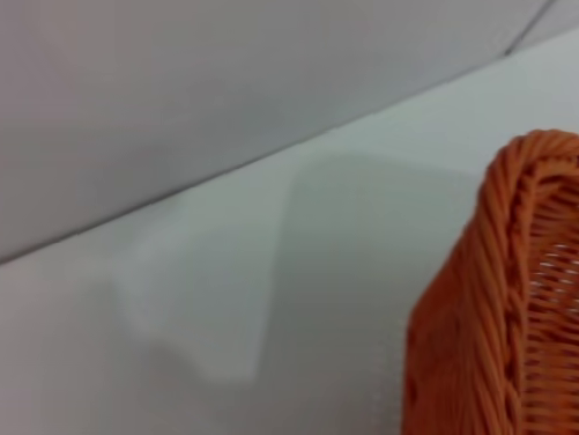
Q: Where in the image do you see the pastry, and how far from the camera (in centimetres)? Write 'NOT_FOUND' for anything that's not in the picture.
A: NOT_FOUND
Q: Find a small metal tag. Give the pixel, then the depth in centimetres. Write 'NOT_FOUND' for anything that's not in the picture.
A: NOT_FOUND
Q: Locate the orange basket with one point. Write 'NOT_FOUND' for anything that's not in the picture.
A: (554, 330)
